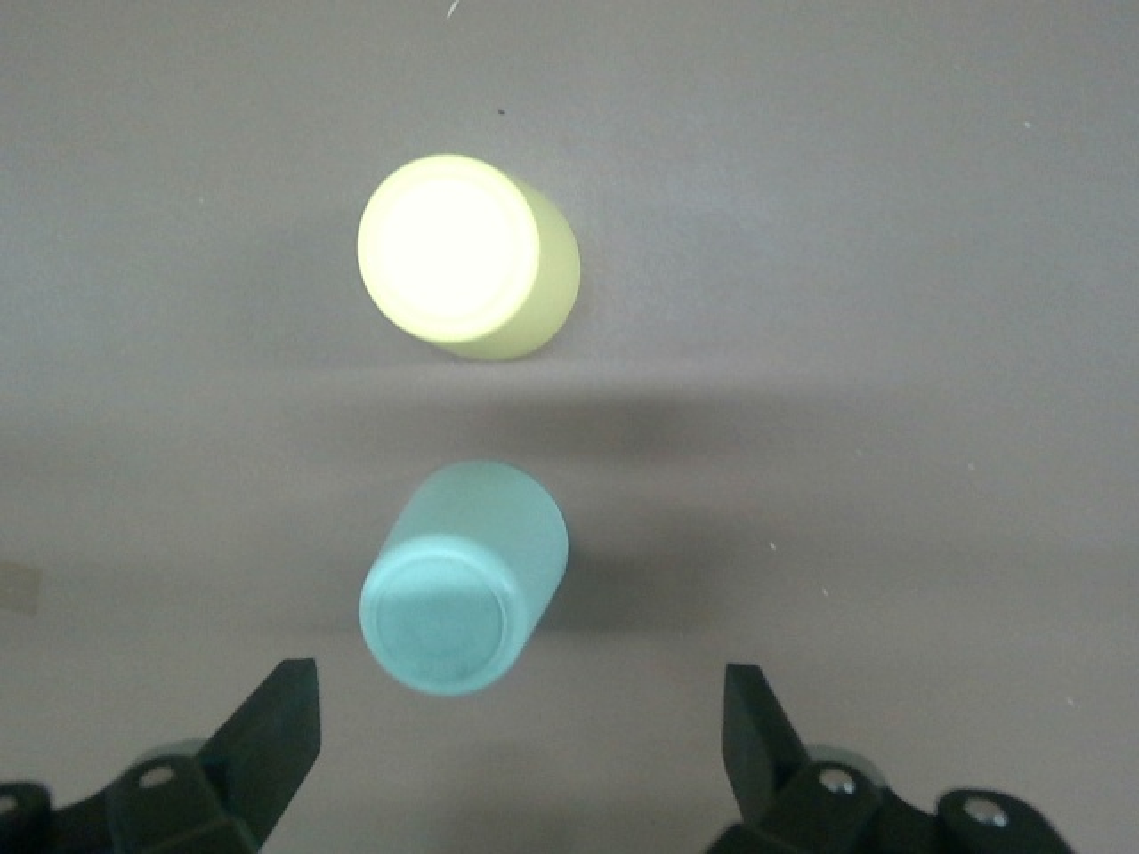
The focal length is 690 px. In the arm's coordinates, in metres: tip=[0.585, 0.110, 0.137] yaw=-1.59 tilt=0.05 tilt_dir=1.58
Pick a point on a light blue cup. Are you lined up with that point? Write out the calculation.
Light blue cup: pixel (468, 570)
Going straight down, the gripper lands at: (557, 547)
Gap right in the picture: about -0.025 m
Gap up in the picture: about 0.009 m, after correcting for the viewing angle (in raw pixels, the point is below the landing spot)
Picture right, in the arm's axes = (cos(yaw), sin(yaw)) = (cos(-1.59), sin(-1.59)) = (-0.019, -1.000)
Picture up, in the arm's axes = (-sin(yaw), cos(yaw)) = (1.000, -0.019)
Move = gap right * picture right + gap up * picture up = -0.025 * (-0.019, -1.000) + 0.009 * (1.000, -0.019) = (0.009, 0.025) m
Goal = tip + move = (0.585, 0.110) + (0.009, 0.025) = (0.594, 0.135) m
Distance to move = sqrt(0.009^2 + 0.025^2) = 0.027 m
Lined up (within 0.02 m)? 0.027 >= 0.02, so no
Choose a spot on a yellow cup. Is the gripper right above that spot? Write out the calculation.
Yellow cup: pixel (468, 253)
Going straight down, the gripper lands at: (557, 547)
Gap right in the picture: about -0.021 m
Gap up in the picture: about 0.108 m
Picture right, in the arm's axes = (cos(yaw), sin(yaw)) = (cos(-1.59), sin(-1.59)) = (-0.019, -1.000)
Picture up, in the arm's axes = (-sin(yaw), cos(yaw)) = (1.000, -0.019)
Move = gap right * picture right + gap up * picture up = -0.021 * (-0.019, -1.000) + 0.108 * (1.000, -0.019) = (0.108, 0.019) m
Goal = tip + move = (0.585, 0.110) + (0.108, 0.019) = (0.693, 0.129) m
Distance to move = sqrt(0.108^2 + 0.019^2) = 0.110 m
Lined up (within 0.02 m)? 0.110 >= 0.02, so no
